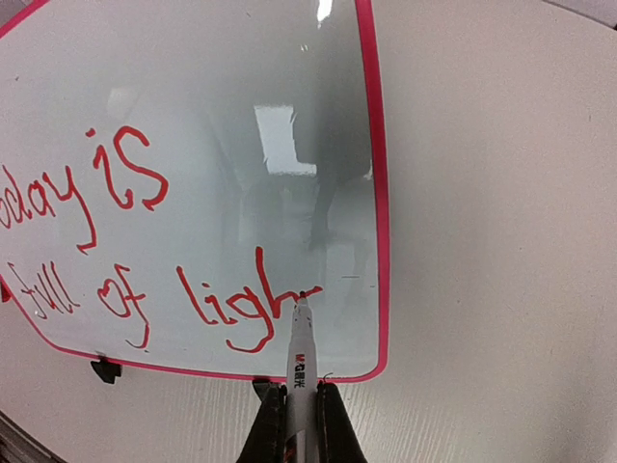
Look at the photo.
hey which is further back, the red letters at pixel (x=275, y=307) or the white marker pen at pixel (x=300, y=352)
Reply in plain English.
That's the red letters.
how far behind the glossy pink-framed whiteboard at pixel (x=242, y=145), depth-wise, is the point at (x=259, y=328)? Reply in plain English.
Just about 64 millimetres.
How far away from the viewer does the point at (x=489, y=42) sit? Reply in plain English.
That's 298 millimetres.
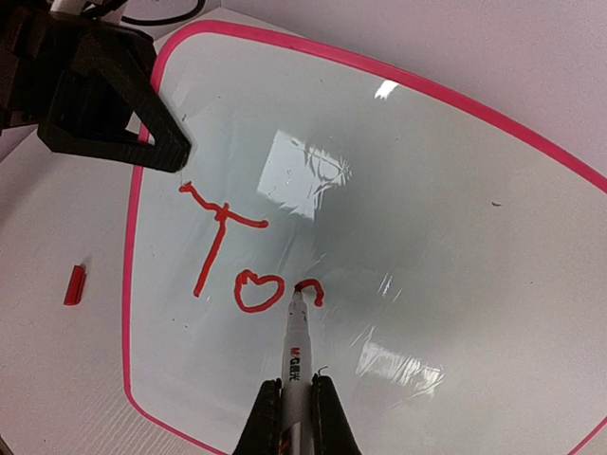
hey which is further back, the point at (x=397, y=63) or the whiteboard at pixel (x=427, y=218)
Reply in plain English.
That's the point at (x=397, y=63).
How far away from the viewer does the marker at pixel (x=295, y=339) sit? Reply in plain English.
That's 109 millimetres.
